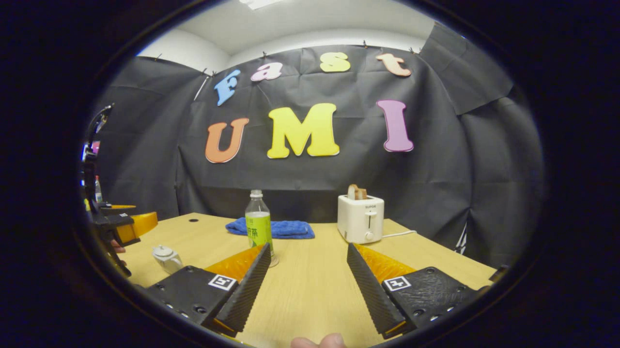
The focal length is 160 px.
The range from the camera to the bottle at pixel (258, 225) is 13 inches.
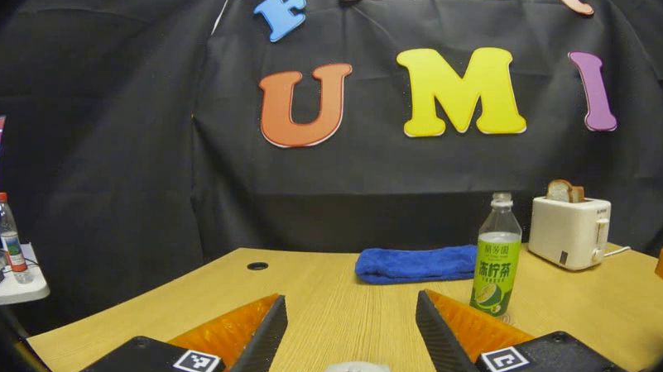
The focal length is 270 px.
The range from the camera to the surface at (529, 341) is 2 inches.
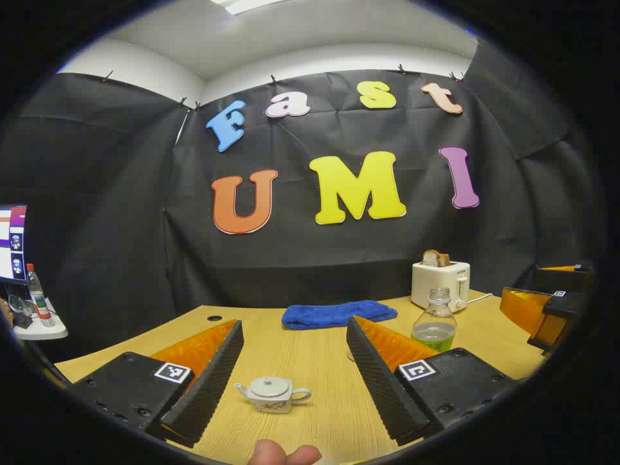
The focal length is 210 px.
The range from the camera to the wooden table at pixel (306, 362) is 14 inches.
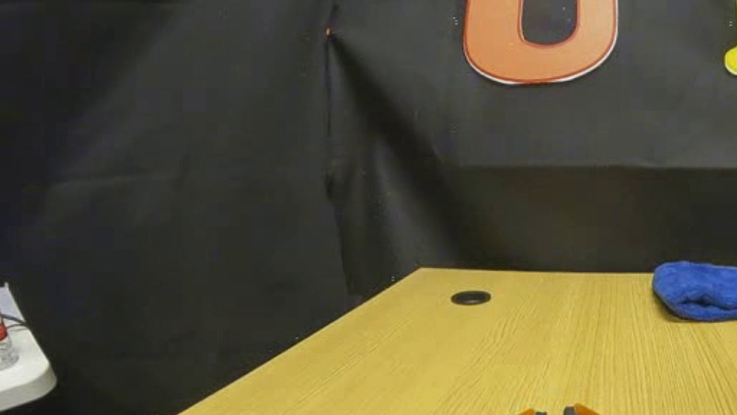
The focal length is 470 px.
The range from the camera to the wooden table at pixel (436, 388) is 14 inches.
